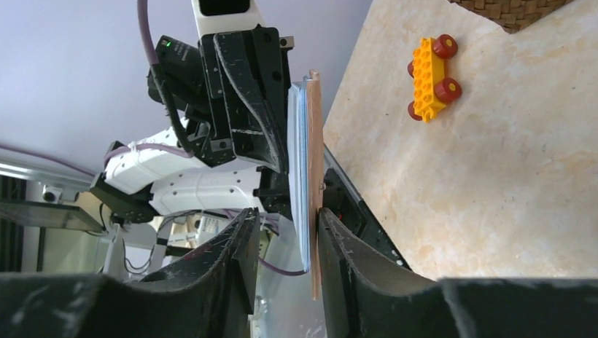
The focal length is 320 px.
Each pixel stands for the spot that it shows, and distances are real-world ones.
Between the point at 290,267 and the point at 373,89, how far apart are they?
1.432 feet

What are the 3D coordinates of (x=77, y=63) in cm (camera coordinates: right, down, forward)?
(-47.3, -22.5, 66.1)

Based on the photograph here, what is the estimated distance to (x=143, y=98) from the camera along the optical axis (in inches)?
28.18

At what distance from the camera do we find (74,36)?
25.10 inches

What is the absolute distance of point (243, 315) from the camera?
0.350 feet

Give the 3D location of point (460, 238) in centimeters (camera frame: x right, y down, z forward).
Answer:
(15.9, 6.9, 31.0)

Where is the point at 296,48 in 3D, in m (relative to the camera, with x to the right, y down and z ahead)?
(-0.006, -0.281, 0.733)

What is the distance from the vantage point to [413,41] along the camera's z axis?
0.477 metres

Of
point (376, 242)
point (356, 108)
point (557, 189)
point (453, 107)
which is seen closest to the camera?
point (557, 189)

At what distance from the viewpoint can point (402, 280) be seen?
69 mm

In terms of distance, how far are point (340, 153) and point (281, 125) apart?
422 millimetres

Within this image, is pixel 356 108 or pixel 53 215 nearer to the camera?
pixel 356 108

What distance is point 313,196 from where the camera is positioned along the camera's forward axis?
0.144 meters

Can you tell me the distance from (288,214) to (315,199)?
0.379 m

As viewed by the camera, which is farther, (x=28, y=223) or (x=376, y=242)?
(x=28, y=223)

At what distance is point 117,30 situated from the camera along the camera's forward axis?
25.39 inches

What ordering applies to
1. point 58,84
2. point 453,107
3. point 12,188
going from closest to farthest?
point 453,107 → point 58,84 → point 12,188

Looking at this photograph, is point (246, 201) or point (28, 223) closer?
point (246, 201)

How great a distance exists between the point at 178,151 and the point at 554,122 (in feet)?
1.310

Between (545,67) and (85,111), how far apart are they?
829 mm

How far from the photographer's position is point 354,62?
2.224 feet

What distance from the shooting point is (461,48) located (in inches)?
14.69

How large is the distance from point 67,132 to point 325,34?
2.122 feet
